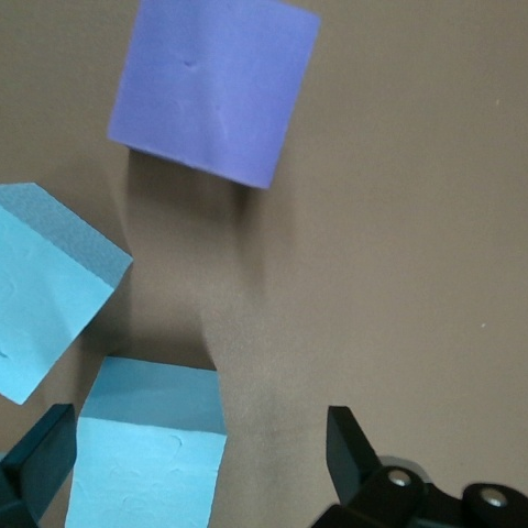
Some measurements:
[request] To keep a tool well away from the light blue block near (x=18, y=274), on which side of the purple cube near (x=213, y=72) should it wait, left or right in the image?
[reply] right
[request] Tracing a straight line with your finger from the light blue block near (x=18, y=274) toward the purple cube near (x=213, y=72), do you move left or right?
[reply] right
